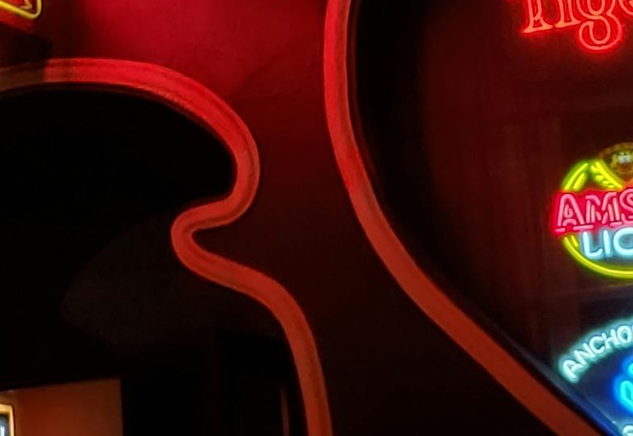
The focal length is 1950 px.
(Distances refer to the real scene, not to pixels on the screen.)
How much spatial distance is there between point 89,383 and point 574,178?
2758 mm

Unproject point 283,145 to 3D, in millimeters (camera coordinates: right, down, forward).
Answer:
(-129, -283, 7603)

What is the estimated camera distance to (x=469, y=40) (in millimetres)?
7665

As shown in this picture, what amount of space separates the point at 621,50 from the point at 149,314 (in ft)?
8.50

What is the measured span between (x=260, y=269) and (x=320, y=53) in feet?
2.86

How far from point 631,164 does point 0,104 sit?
266 centimetres

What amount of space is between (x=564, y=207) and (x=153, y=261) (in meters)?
2.24

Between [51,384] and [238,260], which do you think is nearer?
[238,260]

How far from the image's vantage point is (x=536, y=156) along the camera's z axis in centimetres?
749

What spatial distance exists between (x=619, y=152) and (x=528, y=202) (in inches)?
15.7

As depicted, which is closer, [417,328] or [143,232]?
[417,328]

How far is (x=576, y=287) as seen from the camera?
7.34m

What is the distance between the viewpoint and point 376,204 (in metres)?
7.37

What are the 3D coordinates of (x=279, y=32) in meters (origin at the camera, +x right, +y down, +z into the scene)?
(-0.15, -0.73, 7.66)

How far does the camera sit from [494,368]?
713 cm

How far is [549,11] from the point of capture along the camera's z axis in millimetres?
7538

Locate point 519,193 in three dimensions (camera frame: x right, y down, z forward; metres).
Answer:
(0.77, -0.10, 7.50)

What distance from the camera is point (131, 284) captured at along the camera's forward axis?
29.2 feet

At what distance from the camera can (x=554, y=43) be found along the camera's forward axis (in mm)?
7515

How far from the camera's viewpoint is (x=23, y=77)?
796 centimetres

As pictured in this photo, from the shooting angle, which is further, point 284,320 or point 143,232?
point 143,232
